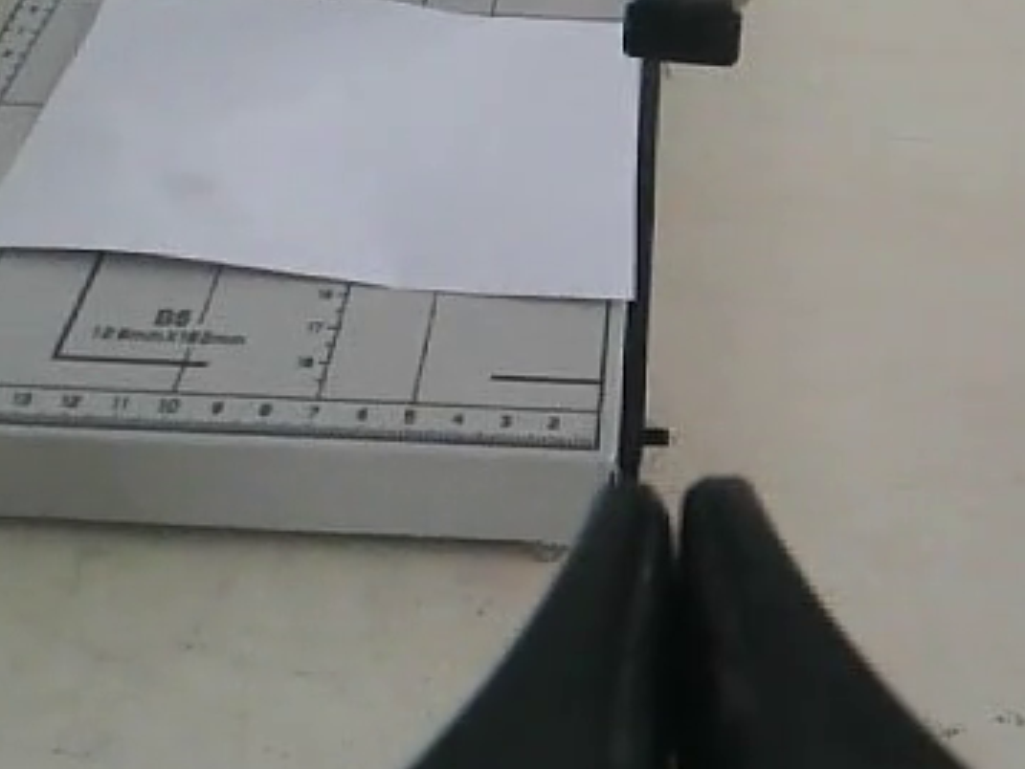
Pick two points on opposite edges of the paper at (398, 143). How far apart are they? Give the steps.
Actual size ≈ 15.2 cm
Opposite edges: (43, 109), (634, 167)
Apparent size = √((634 − 43)² + (167 − 109)²) = 594 px
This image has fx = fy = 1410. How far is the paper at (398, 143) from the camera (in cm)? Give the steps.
Distance from the camera = focal length × actual size / apparent size = 1410 × 15.2 / 594 = 36.1 cm
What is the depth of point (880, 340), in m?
0.37
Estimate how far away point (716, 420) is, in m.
0.35
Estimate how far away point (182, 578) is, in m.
0.31
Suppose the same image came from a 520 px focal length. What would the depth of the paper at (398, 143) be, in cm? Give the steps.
Distance from the camera = focal length × actual size / apparent size = 520 × 15.2 / 594 = 13.3 cm
